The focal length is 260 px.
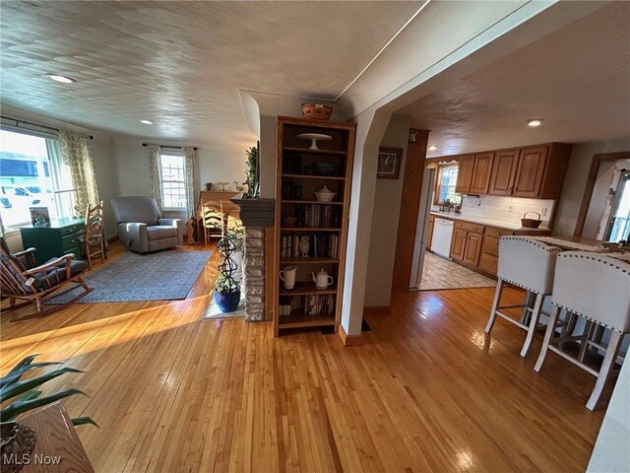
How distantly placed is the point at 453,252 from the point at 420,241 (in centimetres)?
195

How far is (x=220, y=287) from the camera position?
2.95 meters

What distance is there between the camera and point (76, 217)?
4352 mm

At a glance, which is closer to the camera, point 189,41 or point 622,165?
point 189,41

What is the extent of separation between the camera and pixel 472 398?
1895 mm

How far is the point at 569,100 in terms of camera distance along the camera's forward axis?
82.0 inches

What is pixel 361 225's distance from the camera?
2.26m

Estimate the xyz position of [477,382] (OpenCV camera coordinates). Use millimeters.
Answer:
(1287, 1155, 2051)

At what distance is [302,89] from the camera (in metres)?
2.14

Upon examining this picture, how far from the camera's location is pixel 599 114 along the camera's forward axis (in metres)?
2.42

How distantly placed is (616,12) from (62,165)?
627 cm

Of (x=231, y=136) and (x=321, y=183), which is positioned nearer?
(x=321, y=183)

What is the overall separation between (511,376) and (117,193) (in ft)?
24.3

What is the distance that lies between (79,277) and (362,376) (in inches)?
139

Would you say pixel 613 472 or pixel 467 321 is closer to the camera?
pixel 613 472

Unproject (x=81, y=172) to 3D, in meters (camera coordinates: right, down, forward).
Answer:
(-4.07, -1.11, 4.52)

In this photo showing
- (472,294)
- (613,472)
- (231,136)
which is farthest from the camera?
(231,136)

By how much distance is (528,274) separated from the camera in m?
2.37

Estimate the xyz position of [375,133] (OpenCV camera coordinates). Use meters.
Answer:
(0.48, -0.82, 2.06)

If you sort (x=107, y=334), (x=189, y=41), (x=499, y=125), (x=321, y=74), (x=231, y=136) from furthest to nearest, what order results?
(x=231, y=136) > (x=499, y=125) > (x=107, y=334) > (x=321, y=74) > (x=189, y=41)

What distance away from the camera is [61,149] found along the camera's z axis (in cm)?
416

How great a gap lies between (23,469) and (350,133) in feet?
8.01

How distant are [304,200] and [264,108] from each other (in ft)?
2.98
